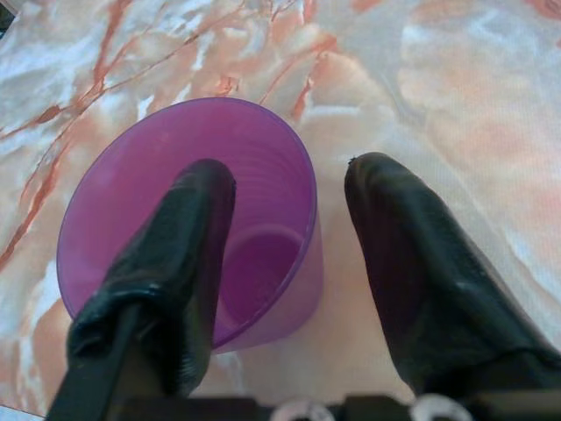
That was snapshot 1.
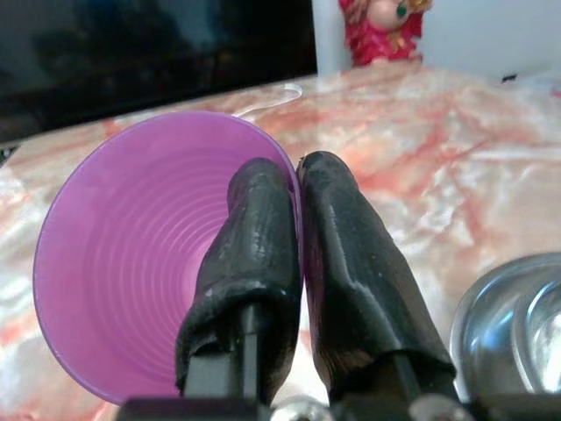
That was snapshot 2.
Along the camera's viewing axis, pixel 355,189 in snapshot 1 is 4 in out.
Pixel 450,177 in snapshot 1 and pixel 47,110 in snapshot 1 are 12 in apart.
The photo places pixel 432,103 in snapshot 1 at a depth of 7 in.
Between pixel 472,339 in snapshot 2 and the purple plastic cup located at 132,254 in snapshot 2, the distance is 7 in.
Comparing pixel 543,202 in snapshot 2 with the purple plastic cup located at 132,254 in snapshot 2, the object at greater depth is pixel 543,202 in snapshot 2.
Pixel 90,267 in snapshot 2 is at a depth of 4 in.
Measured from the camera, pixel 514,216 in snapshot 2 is 12 in away.
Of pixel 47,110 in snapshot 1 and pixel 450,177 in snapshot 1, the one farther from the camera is pixel 47,110 in snapshot 1.
